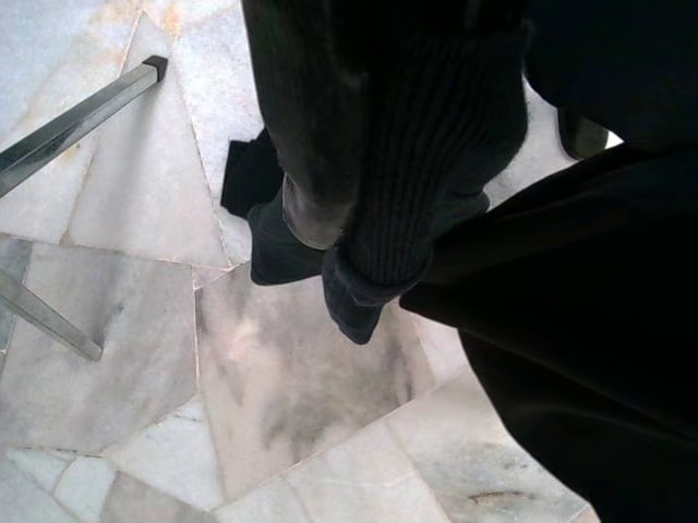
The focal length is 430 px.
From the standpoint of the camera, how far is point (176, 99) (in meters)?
0.575

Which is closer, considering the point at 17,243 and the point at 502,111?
the point at 502,111

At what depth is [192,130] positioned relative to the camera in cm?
58.0

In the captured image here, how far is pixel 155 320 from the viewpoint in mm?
617

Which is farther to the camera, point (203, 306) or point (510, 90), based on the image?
point (203, 306)

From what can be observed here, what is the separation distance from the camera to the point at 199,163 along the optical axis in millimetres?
585

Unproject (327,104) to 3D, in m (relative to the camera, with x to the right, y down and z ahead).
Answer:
(-0.004, -0.033, 0.087)

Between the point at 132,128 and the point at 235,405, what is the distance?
16.19 inches

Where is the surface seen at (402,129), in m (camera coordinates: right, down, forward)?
(0.011, -0.028, 0.087)

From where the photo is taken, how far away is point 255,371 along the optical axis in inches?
24.84

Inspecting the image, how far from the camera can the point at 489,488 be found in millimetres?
651

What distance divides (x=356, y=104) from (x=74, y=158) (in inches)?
24.88

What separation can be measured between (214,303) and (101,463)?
29.9 cm

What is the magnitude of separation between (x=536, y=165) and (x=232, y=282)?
17.64 inches

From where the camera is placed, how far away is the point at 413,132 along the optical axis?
0.087 m

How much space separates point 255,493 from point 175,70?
0.611 metres

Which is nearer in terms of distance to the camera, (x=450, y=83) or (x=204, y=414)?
(x=450, y=83)

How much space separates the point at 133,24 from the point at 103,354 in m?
0.453

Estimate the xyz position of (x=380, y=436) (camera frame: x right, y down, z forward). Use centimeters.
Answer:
(4.5, 24.7, 64.2)

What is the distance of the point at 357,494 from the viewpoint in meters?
0.647

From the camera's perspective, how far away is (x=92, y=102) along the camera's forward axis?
1.493 ft
